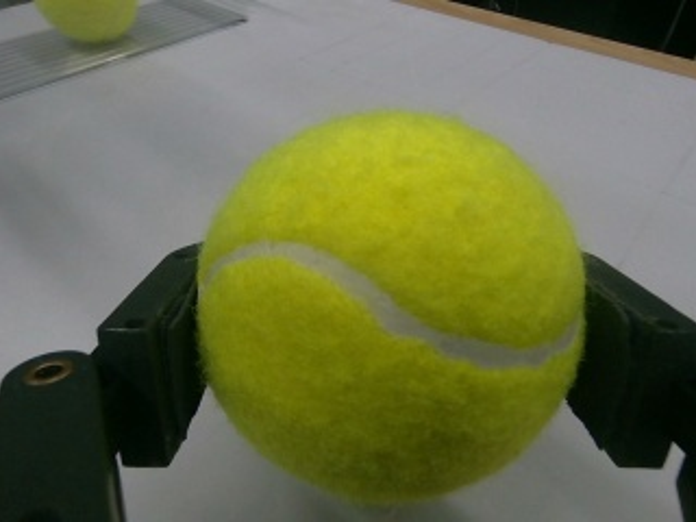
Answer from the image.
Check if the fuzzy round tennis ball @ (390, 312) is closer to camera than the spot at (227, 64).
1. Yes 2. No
1

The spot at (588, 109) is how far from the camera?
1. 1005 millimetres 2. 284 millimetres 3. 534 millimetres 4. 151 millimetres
2

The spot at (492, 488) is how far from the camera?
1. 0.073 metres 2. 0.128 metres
2

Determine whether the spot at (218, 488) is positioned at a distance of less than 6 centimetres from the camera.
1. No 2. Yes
1

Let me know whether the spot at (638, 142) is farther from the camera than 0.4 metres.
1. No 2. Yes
1

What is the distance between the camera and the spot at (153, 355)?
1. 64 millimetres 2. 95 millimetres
1

